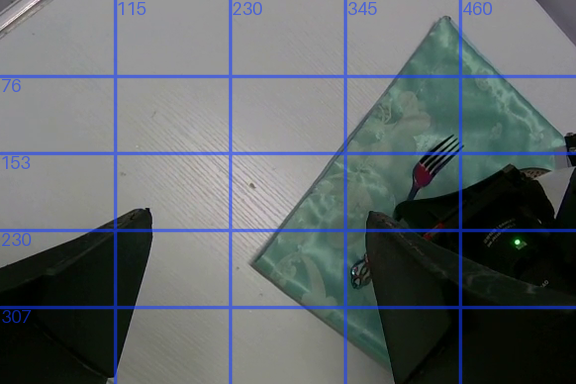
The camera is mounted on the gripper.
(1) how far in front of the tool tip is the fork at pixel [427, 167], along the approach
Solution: The fork at pixel [427, 167]: 20.8 cm.
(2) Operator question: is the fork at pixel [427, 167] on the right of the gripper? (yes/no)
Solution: yes
